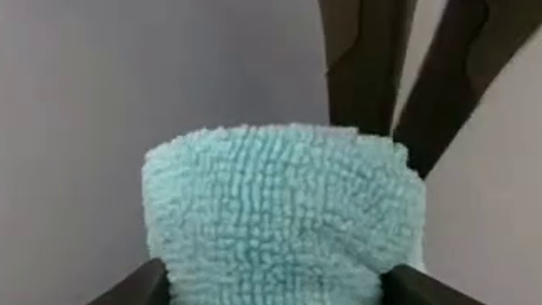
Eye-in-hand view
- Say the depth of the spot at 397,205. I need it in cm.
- 9.8cm
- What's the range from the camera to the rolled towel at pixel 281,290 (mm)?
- 89mm
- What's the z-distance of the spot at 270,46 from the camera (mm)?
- 122mm
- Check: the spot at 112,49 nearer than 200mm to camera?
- Yes
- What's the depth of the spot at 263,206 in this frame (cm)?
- 9.0cm
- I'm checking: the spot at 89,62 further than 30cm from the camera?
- No
